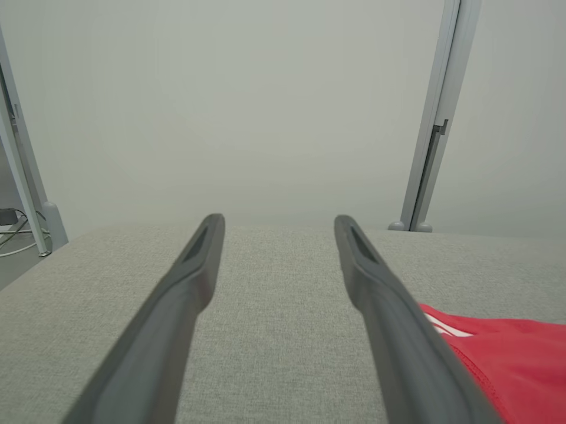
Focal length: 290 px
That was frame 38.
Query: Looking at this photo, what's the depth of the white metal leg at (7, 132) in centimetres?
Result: About 82.9 cm
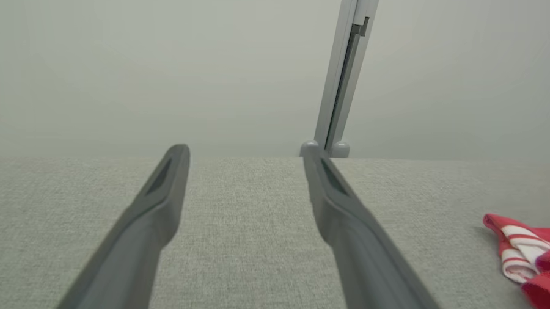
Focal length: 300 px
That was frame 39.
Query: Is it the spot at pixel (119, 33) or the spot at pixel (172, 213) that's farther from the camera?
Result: The spot at pixel (119, 33)
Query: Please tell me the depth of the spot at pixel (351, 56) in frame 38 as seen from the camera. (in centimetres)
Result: About 59.8 cm
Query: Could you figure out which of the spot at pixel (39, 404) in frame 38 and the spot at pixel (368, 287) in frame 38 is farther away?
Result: The spot at pixel (39, 404) in frame 38
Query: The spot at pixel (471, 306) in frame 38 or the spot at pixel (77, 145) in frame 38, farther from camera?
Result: The spot at pixel (77, 145) in frame 38
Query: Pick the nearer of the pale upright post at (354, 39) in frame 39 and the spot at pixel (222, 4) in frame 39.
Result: The spot at pixel (222, 4) in frame 39
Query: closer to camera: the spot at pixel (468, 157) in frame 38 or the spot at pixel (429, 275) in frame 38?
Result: The spot at pixel (429, 275) in frame 38
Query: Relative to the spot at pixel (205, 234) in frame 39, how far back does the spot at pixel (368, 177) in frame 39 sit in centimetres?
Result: About 10.4 cm
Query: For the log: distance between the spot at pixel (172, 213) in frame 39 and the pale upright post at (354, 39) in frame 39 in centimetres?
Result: About 58.5 cm
